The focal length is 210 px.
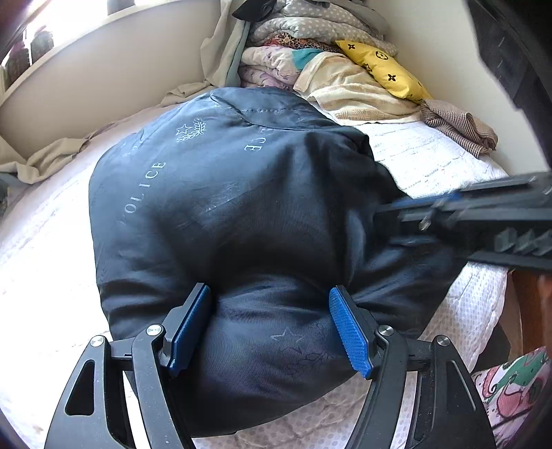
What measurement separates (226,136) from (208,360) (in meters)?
0.145

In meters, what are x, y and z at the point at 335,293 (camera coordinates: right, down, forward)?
(0.033, 0.030, 0.101)

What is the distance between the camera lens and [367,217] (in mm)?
122

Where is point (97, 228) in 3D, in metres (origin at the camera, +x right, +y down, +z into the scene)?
(-0.137, -0.006, 0.130)

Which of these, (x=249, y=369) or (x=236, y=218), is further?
(x=236, y=218)

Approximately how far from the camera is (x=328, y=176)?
125 millimetres

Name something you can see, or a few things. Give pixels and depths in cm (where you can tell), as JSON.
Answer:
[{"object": "dark navy padded jacket", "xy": [242, 213], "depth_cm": 11.5}, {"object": "brown checked cloth", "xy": [459, 124]}, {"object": "beige curtain", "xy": [52, 159]}, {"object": "yellow pillow", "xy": [383, 68], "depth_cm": 40.9}]

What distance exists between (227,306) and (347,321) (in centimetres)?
6.1

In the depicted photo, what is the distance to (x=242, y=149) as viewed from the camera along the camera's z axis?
0.435 feet

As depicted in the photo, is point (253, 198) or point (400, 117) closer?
point (253, 198)

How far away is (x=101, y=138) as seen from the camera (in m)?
0.558

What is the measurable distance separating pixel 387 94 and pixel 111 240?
690 mm

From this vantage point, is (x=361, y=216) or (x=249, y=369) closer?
(x=249, y=369)

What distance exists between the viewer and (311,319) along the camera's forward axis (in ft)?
0.328

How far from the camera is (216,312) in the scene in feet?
0.348

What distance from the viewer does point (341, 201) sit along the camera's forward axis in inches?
4.85

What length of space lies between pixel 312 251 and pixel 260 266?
29 millimetres

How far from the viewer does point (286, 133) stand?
0.137 metres
